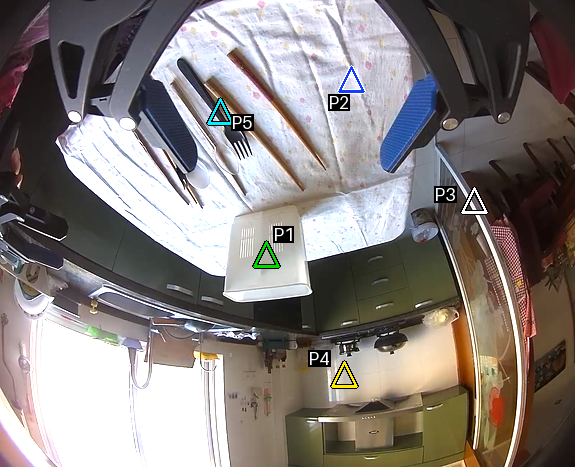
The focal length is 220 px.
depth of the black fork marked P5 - 24.4 cm
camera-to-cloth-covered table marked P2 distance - 21.5 cm
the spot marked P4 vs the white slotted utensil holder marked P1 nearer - the white slotted utensil holder marked P1
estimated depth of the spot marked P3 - 80.6 cm
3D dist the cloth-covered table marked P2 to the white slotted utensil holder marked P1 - 29.4 cm
